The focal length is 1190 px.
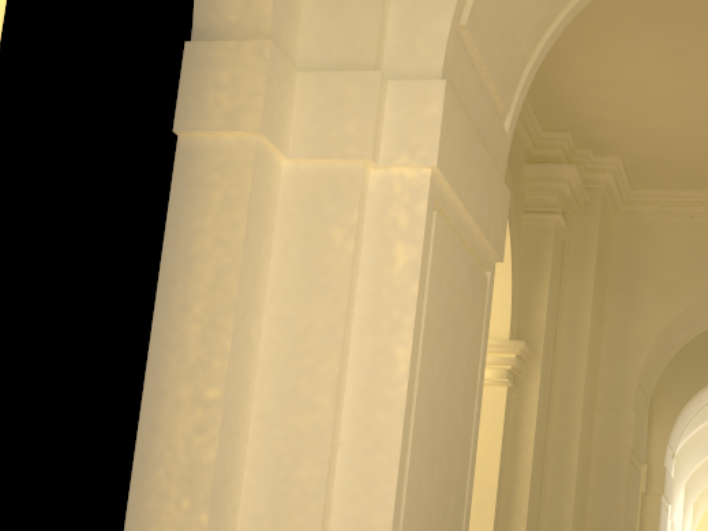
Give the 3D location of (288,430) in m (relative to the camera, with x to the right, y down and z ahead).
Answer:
(-0.30, 0.75, 5.46)

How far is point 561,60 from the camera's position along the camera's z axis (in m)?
11.2

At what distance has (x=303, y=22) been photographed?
6053 mm

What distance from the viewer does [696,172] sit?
1329cm

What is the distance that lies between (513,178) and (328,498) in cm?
735

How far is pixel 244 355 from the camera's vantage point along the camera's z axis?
547 centimetres

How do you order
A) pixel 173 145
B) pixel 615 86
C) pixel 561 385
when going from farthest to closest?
pixel 561 385, pixel 615 86, pixel 173 145

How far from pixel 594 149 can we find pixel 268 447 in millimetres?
8436

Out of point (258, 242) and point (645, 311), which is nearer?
point (258, 242)

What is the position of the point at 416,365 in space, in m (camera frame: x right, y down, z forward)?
(0.29, 0.46, 5.61)

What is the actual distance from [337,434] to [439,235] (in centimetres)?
112

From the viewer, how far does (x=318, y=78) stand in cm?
589

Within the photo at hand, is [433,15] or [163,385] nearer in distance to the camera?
[163,385]

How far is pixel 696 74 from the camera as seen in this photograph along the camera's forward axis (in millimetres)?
11100

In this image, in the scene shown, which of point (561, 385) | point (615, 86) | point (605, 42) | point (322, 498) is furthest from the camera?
point (561, 385)

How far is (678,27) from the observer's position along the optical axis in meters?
10.4

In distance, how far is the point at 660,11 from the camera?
10.1 m

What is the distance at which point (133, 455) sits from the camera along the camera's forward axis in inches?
210

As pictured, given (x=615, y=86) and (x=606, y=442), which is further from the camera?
(x=606, y=442)

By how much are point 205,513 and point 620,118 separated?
324 inches

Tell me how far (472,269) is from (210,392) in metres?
1.81

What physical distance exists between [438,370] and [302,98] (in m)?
1.44

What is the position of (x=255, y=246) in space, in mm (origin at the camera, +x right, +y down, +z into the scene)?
(-441, -78, 5584)
